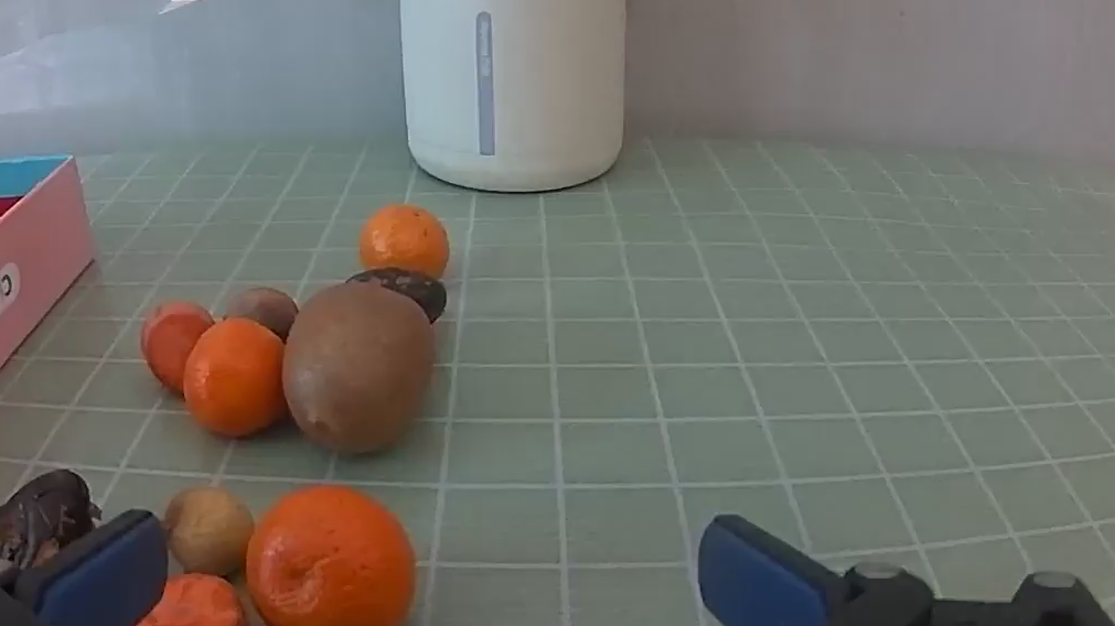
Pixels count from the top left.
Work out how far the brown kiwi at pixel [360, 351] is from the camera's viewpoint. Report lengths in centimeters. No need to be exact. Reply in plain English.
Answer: From the lens, the brown kiwi at pixel [360, 351] is about 24 centimeters away.
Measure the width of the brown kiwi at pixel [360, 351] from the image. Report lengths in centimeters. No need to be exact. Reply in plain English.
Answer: The real-world width of the brown kiwi at pixel [360, 351] is close to 4 centimeters.
